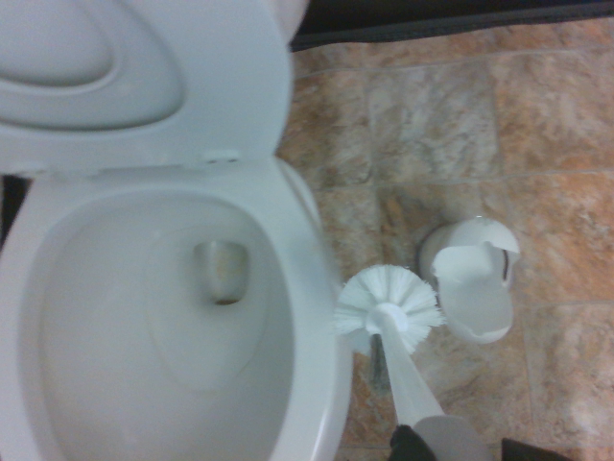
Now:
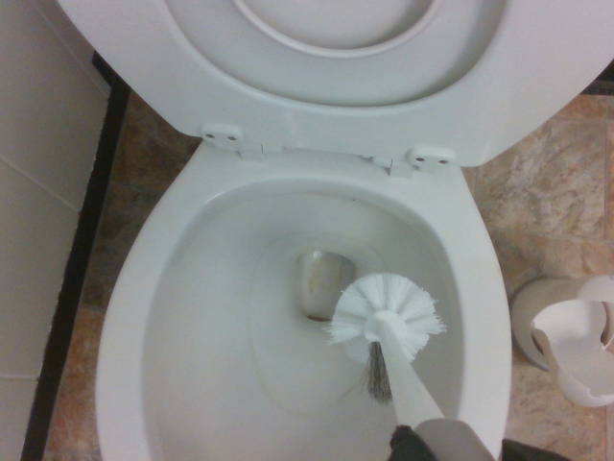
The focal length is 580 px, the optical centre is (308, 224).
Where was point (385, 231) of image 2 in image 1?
[241, 221]
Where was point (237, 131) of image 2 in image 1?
[41, 165]
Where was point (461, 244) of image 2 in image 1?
[281, 228]
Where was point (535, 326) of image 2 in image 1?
[435, 274]
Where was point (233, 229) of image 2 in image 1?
[99, 246]
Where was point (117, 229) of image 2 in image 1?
hidden
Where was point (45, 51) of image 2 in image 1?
out of view
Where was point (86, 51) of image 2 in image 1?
out of view
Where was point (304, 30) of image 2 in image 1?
[40, 73]
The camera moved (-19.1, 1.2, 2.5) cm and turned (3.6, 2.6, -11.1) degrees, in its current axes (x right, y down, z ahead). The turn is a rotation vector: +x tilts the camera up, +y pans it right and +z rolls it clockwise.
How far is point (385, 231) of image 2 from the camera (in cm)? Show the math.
Same point in image 1: (241, 221)
Lens distortion: small
Corrected for the turn = (241, 221) rotated by (-3.6, -2.6, 11.1) degrees = (213, 242)
Parallax in x = 213 − 385 = -172 px
Pixels from centre = 213 − 308 = -95 px
Depth = (focal length × move right − pixels from centre × move ahead) / parallax = (580 × (-19.1) − (-95) × 2.5) / (-172) = (-11078 − (-237.5)) / (-172) = -10840.5 / (-172) = 63.0 cm
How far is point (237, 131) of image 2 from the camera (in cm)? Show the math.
Same point in image 1: (41, 165)
Lens distortion: small
Corrected for the turn = (41, 165) rotated by (-3.6, -2.6, 11.1) degrees = (24, 147)
Parallax in x = 24 − 237 = -213 px
Pixels from centre = 24 − 308 = -284 px
Depth = (focal length × move right − pixels from centre × move ahead) / parallax = (580 × (-19.1) − (-284) × 2.5) / (-213) = (-11078 − (-710)) / (-213) = -10368 / (-213) = 48.7 cm
